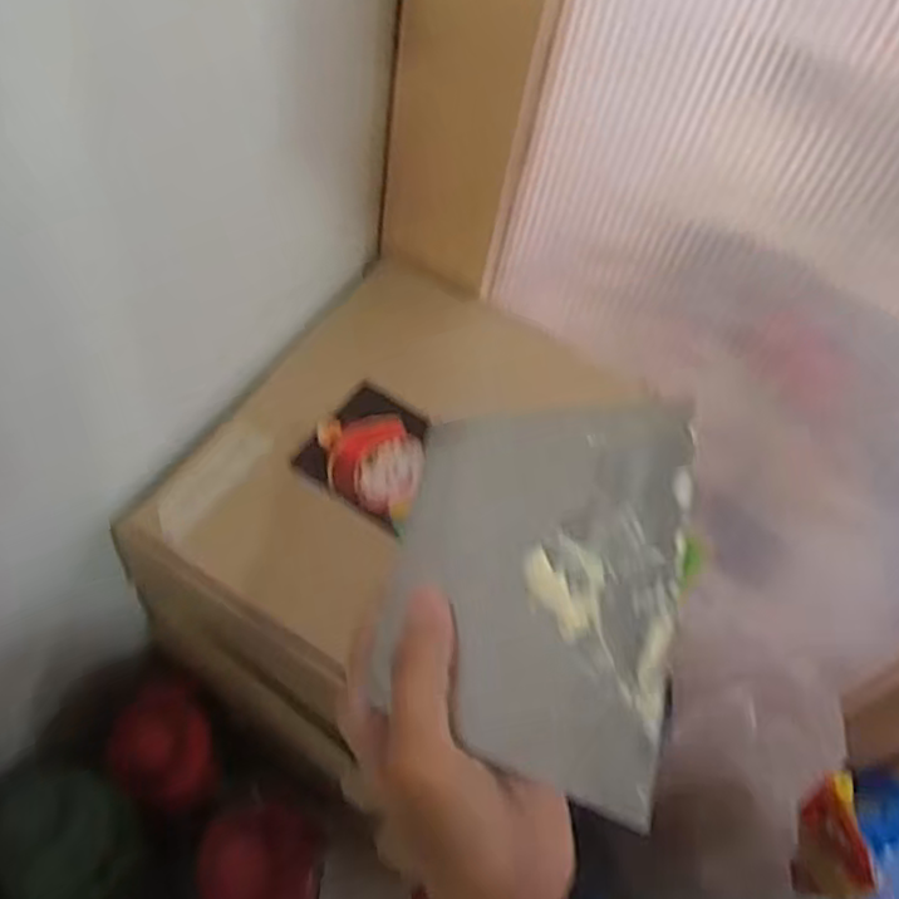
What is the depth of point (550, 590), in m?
0.30
